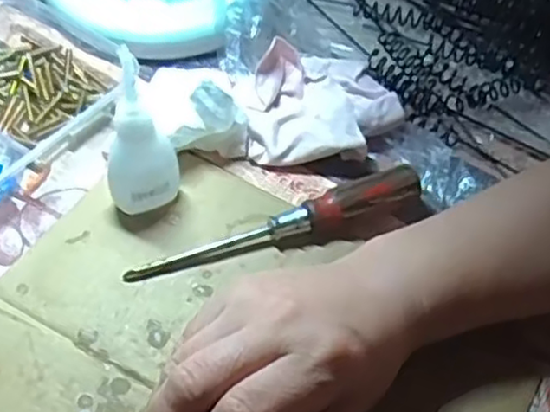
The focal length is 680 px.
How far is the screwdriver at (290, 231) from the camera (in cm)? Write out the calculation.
Opposite edges: (129, 283), (413, 167)
Physical size across the line of sight ≈ 15.4 cm
Apparent size = √((413 − 129)² + (283 − 167)²) = 307 px
Depth = focal length × physical size / apparent size = 680 × 15.4 / 307 = 34.1 cm
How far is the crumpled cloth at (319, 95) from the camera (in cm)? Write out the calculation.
Opposite edges: (238, 102), (400, 102)
Physical size across the line of sight ≈ 9.1 cm
Apparent size = 400 − 238 = 162 px
Depth = focal length × physical size / apparent size = 680 × 9.1 / 162 = 38.2 cm
